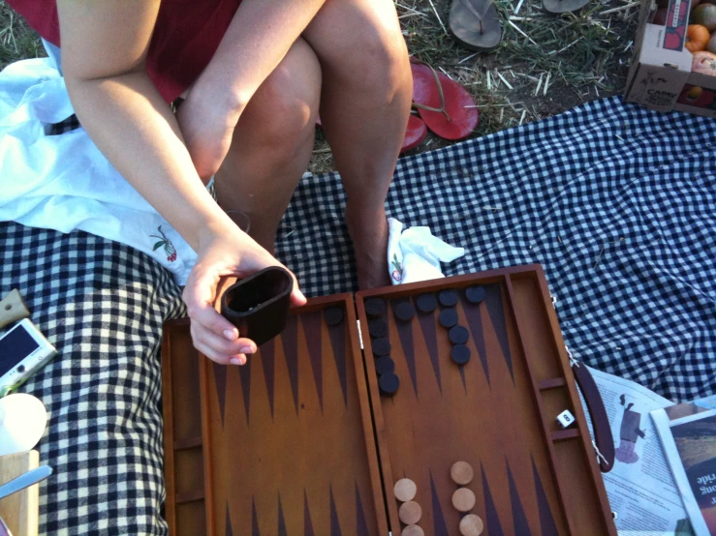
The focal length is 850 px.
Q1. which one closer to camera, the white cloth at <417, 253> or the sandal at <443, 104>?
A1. The white cloth

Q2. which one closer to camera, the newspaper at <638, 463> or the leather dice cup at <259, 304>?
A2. The leather dice cup

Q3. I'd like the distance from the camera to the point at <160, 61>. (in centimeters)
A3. 101 centimeters

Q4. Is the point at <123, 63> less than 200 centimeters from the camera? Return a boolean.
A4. True

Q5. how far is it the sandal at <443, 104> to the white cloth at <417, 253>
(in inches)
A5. 13 inches

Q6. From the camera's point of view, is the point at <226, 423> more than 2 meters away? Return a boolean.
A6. False

